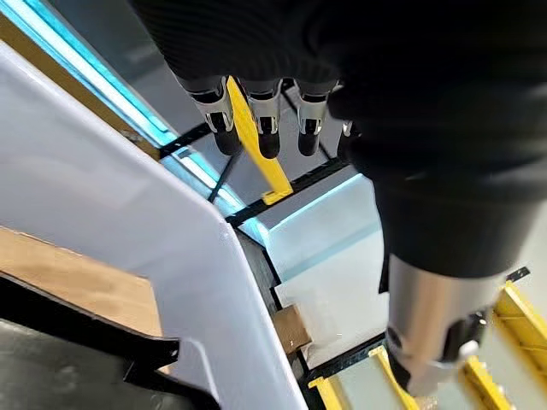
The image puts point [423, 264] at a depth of 6.5 cm.
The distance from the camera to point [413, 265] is 6.7 cm.
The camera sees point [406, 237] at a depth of 6.5 cm.
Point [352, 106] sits 5.9 cm from the camera.
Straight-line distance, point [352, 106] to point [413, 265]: 4.1 cm.
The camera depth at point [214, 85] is 12.2 cm.
